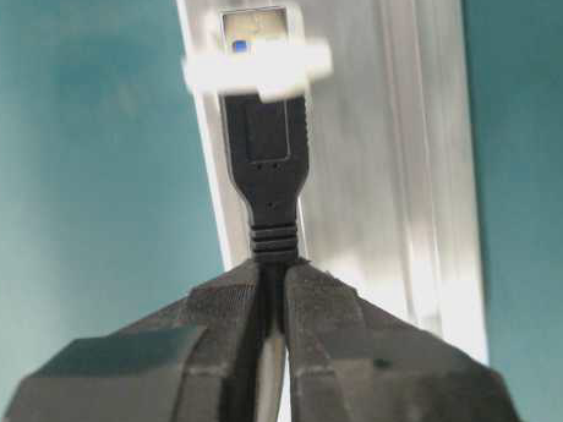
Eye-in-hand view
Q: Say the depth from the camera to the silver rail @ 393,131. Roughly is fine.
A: 191 mm
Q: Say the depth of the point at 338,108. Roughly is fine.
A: 189 mm
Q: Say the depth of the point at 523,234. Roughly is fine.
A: 213 mm
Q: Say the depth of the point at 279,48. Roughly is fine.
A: 152 mm
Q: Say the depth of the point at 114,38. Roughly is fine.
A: 191 mm
